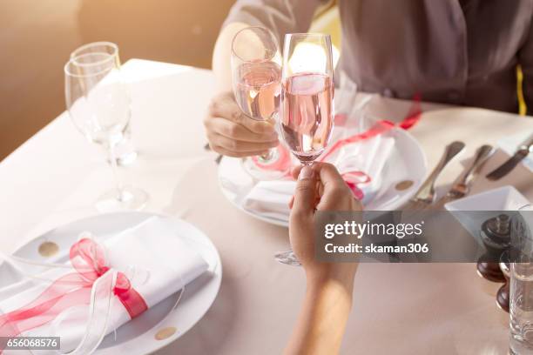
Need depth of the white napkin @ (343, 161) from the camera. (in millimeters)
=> Maybe 1151mm.
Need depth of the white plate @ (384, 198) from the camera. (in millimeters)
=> Maybe 1092mm.
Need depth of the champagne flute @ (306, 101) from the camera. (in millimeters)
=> Maybe 993mm.
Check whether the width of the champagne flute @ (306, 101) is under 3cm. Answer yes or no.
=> no
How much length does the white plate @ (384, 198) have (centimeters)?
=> Approximately 24.6cm.
